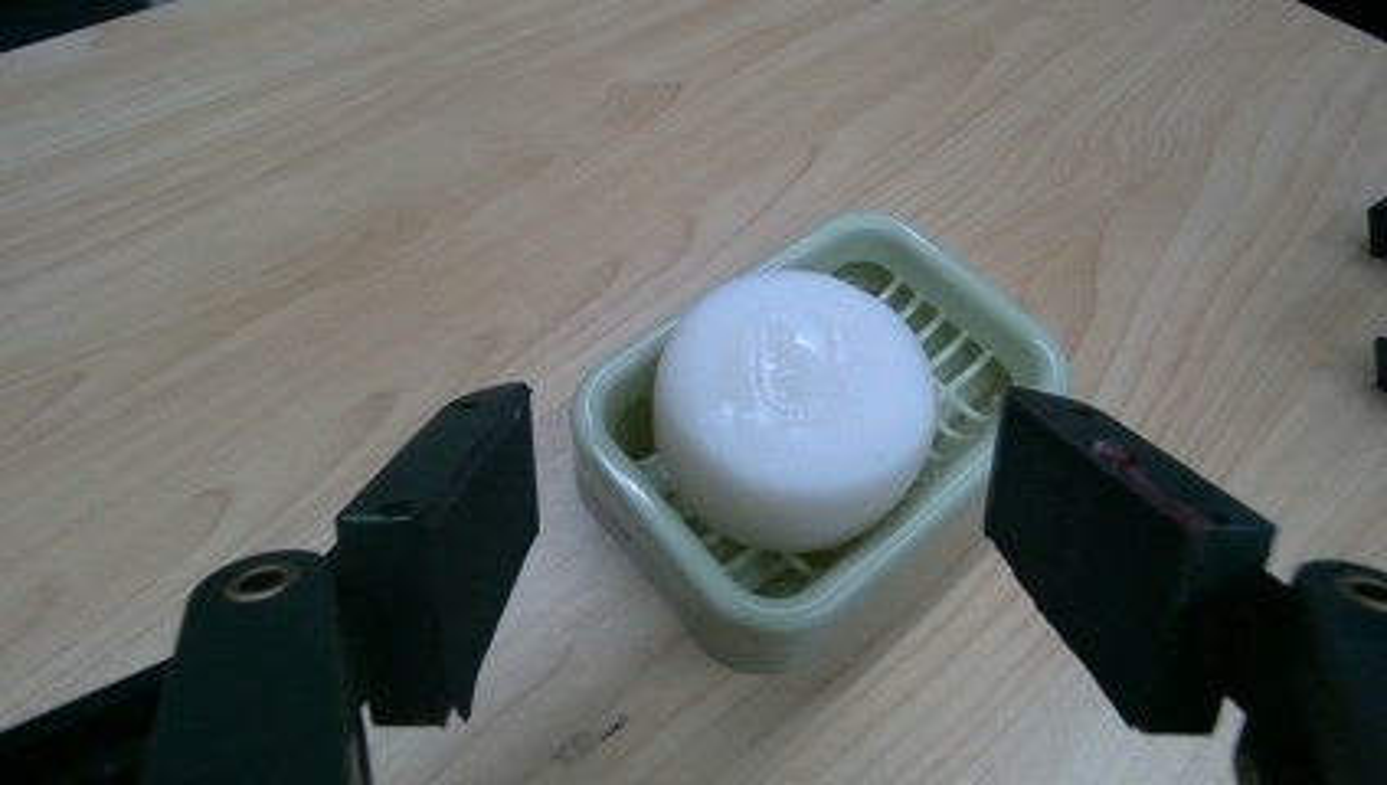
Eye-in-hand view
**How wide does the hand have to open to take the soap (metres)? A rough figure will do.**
0.06 metres

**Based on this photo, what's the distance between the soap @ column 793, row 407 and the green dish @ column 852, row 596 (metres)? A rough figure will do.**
0.04 metres

